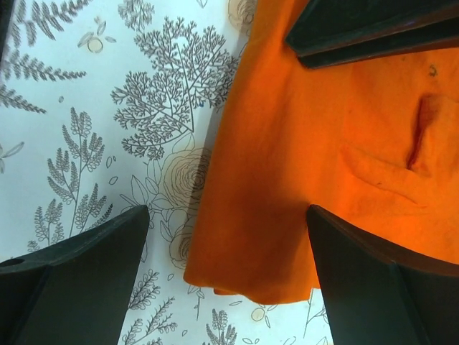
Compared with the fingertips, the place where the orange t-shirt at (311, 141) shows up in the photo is higher.
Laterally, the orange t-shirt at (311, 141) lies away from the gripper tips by 0.045 m right.
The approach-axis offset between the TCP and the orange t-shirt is 0.031 m.
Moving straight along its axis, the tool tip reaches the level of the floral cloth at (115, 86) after 0.052 m.
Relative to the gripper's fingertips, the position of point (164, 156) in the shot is higher.
